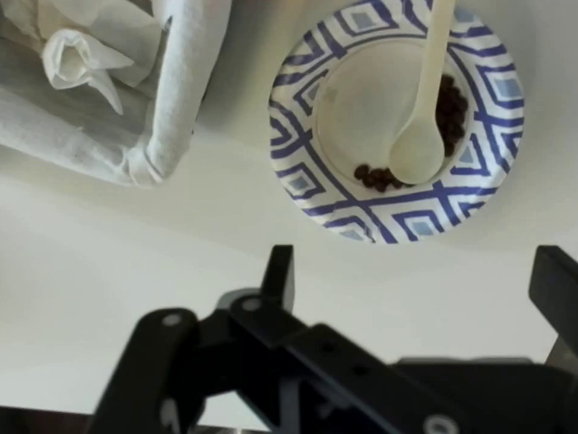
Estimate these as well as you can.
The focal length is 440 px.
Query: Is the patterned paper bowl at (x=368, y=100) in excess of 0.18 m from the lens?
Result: Yes.
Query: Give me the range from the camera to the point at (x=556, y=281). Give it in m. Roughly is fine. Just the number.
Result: 0.14
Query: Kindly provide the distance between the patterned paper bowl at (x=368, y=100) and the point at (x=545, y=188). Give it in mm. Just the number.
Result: 142
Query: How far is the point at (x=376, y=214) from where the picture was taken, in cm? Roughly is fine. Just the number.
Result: 29
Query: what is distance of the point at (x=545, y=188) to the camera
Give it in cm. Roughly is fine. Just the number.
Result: 30
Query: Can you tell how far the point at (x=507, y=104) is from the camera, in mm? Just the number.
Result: 240
